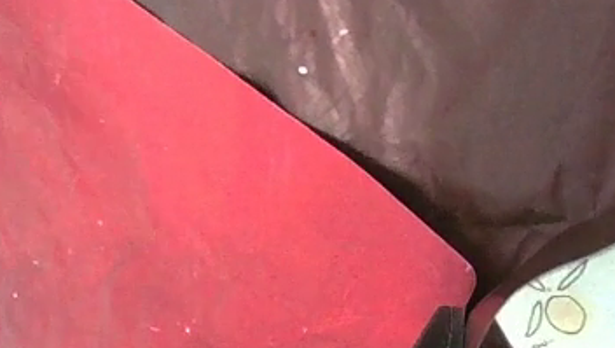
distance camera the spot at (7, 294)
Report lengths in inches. 11.0 in
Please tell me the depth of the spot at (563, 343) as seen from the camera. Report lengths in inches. 6.1 in
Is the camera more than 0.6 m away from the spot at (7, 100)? No
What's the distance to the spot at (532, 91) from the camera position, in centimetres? 14.4 cm
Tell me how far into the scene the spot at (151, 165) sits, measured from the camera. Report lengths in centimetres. 21.3 cm
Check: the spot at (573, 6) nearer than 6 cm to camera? No
